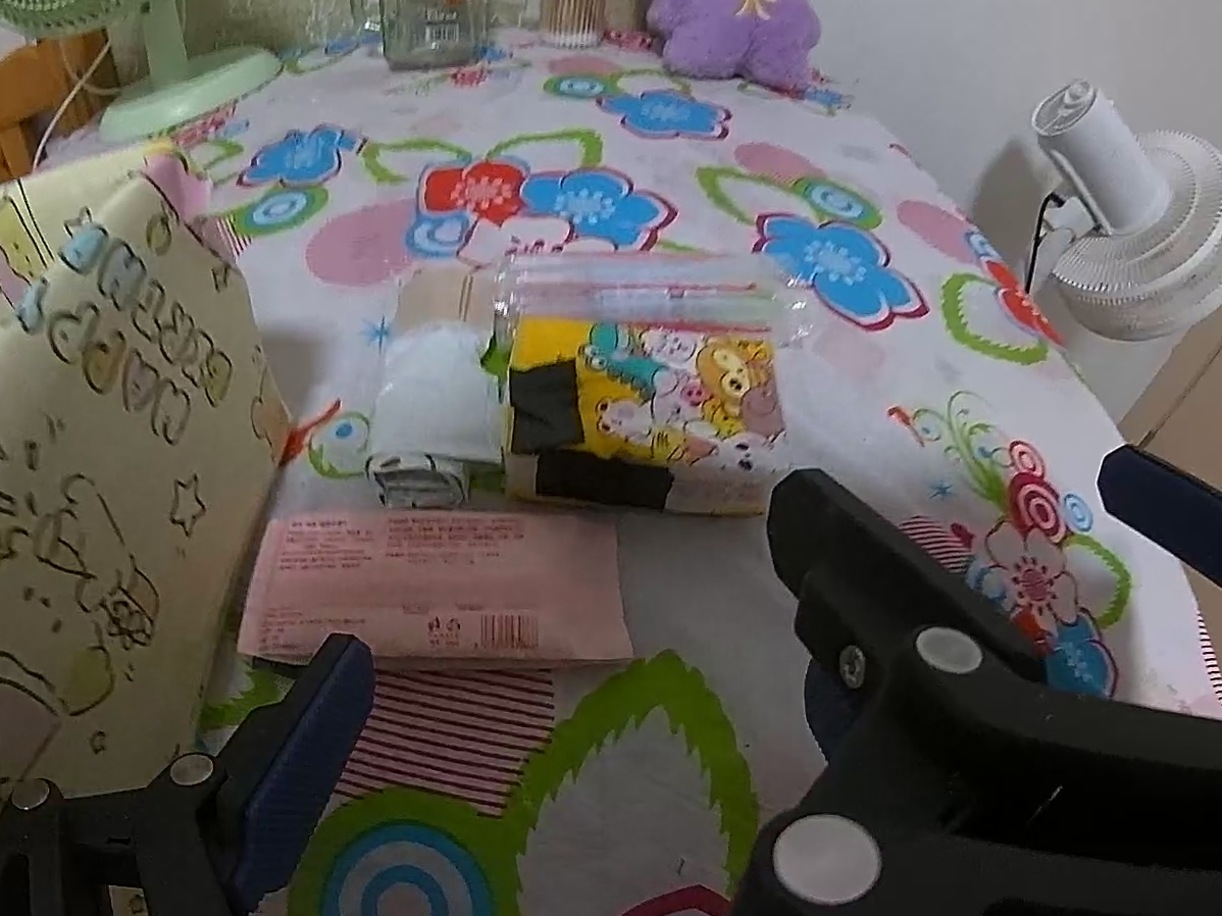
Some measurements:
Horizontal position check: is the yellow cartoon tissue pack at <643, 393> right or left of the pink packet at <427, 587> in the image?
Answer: Right.
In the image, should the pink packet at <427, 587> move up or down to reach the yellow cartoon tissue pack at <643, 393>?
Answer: Up.
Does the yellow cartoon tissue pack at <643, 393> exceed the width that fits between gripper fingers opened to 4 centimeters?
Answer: Yes.
